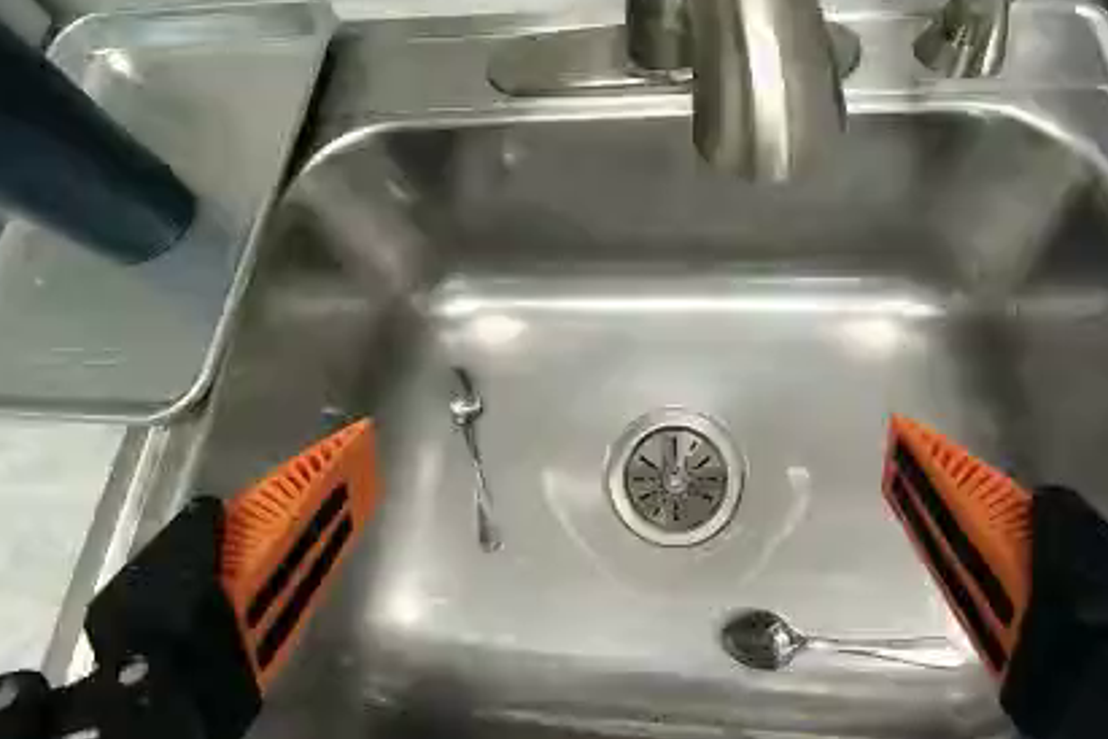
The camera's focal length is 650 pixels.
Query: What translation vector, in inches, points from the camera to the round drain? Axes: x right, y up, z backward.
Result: [1.6, -6.2, -21.7]
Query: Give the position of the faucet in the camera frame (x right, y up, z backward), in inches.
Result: [1.2, 3.4, -8.1]
